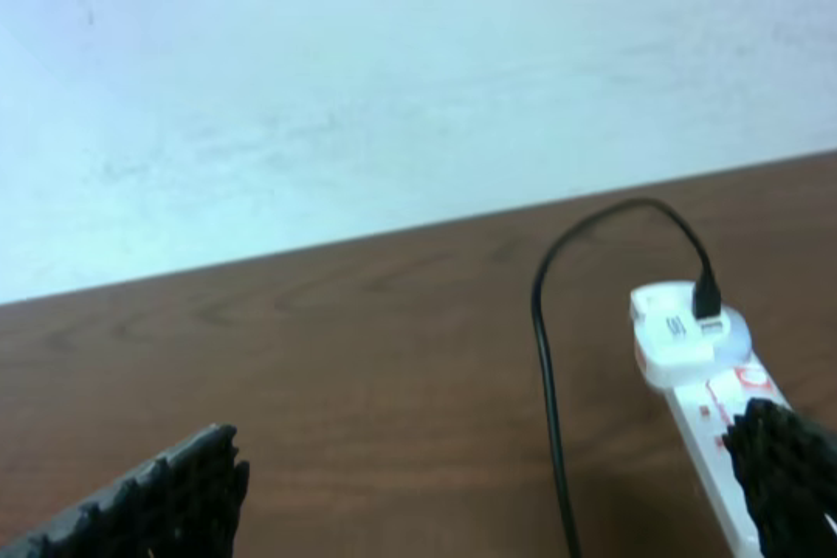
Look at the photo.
Prompt: Is the white adapter @ 701,366 right of the gripper or left of it?
Response: Right, I think.

Prompt: Tell me the along-axis distance from the gripper's tips to the white adapter @ 701,366.
Response: 19 cm.

